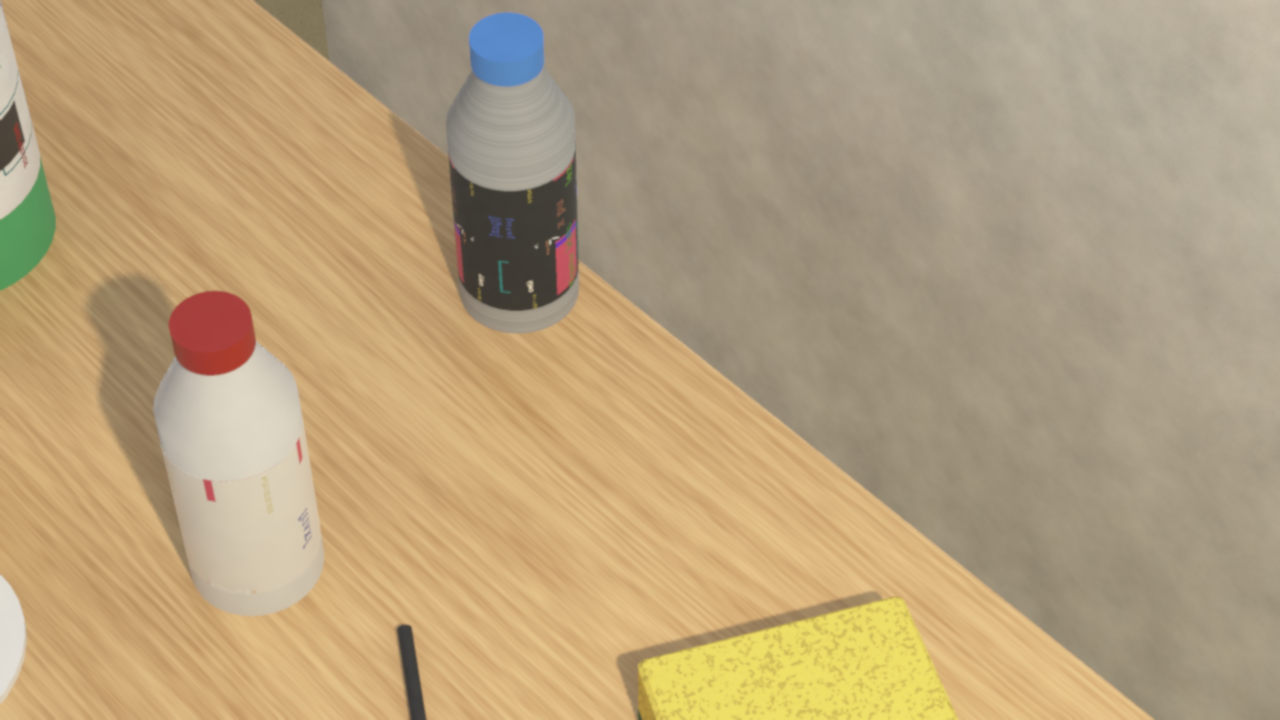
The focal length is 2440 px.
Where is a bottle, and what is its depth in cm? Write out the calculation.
Location: (237, 461)
Endpoints: (166, 466), (305, 439)
Size in pixels = √((305 − 166)² + (466 − 439)²) = 142 px
True size ≈ 5.2 cm
Depth = focal length × true size ÷ size in pixels = 2440 × 5.2 ÷ 142 = 89.4 cm
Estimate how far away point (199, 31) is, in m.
1.20
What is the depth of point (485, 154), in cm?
99.6
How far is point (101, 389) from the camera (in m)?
1.05
